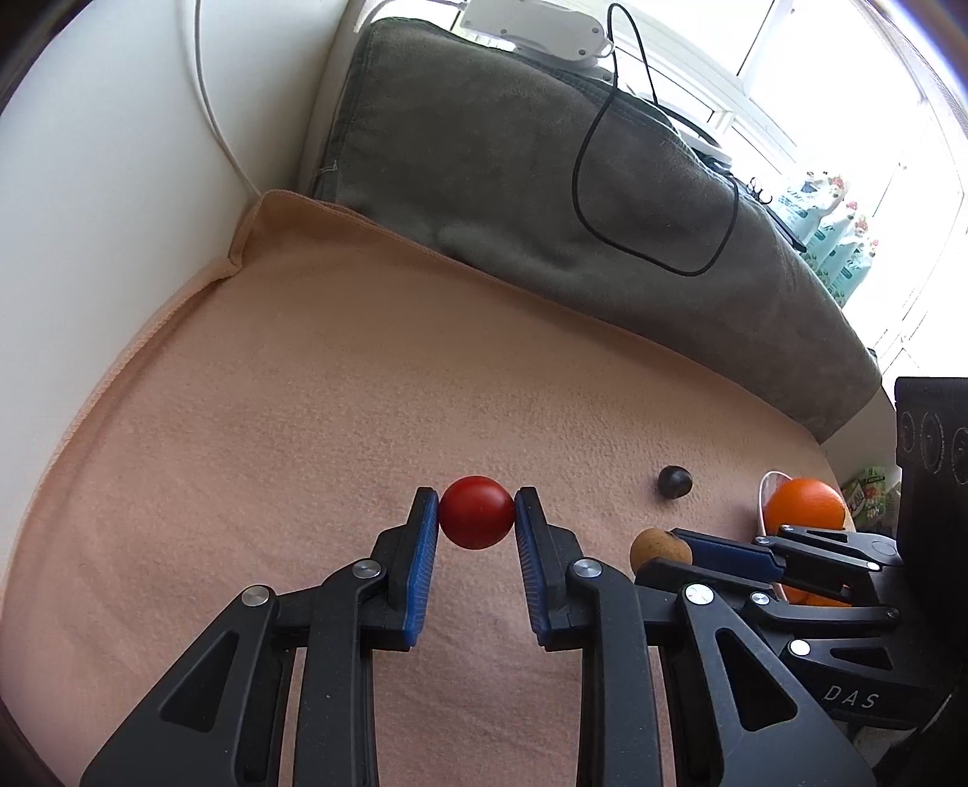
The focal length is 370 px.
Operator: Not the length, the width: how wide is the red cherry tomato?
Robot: Somewhere near 2.4cm.
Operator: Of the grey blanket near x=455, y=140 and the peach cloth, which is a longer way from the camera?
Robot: The grey blanket is farther.
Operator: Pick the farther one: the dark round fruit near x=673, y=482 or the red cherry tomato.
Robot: I'd go with the dark round fruit.
